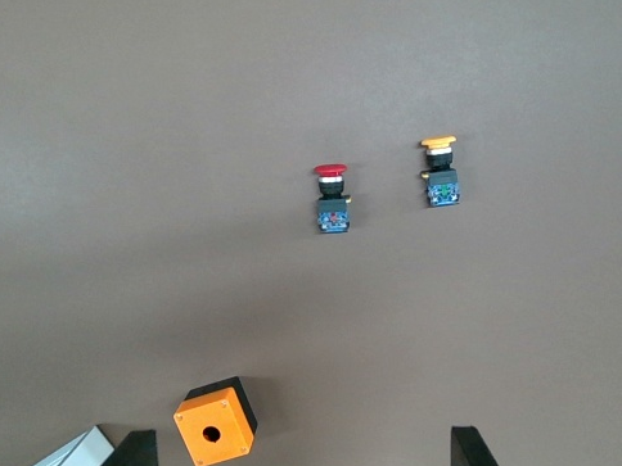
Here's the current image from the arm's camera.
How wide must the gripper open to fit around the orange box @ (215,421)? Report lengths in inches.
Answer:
That'd be about 3.5 inches.
